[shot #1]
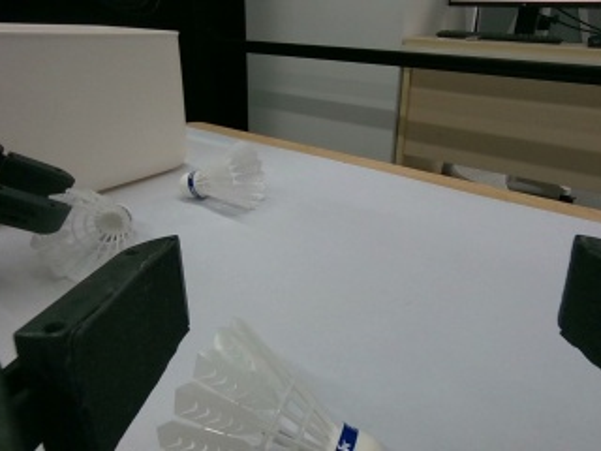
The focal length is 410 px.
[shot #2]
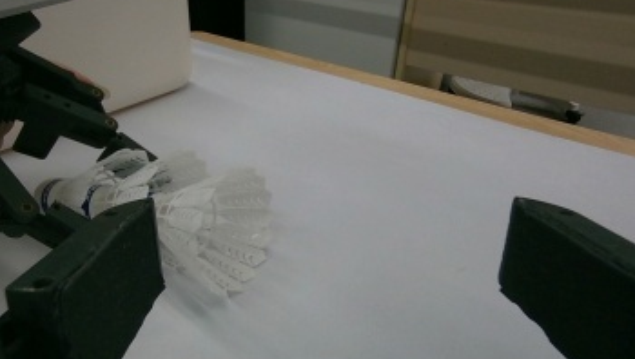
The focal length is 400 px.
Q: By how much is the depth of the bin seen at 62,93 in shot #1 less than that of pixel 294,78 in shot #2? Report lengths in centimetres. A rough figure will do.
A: 10 cm.
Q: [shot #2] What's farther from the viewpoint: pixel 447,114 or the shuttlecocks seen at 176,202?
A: Pixel 447,114.
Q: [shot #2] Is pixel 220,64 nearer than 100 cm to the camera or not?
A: Yes.
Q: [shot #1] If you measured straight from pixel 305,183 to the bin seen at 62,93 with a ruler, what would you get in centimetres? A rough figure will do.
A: Roughly 24 cm.
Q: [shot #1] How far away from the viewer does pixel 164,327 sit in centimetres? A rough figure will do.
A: Roughly 9 cm.
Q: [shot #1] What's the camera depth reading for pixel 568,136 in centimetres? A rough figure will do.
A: Roughly 121 cm.
